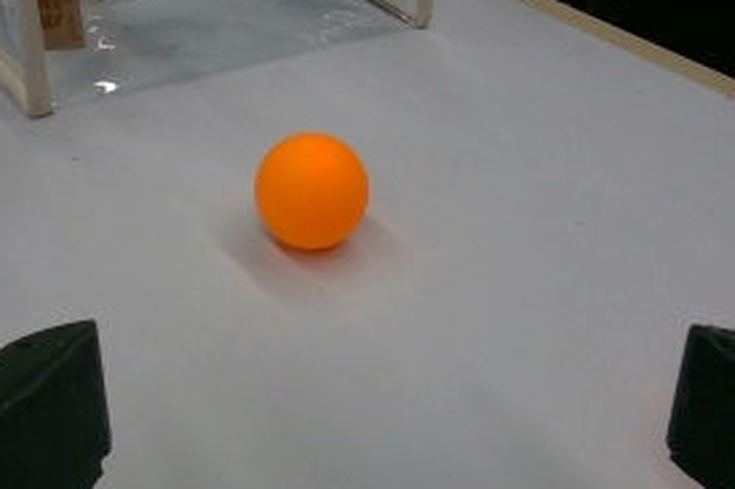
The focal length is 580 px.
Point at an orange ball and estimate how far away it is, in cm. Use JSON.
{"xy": [308, 185], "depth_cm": 18.9}
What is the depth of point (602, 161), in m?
0.284
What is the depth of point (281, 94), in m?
0.294
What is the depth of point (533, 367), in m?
0.189
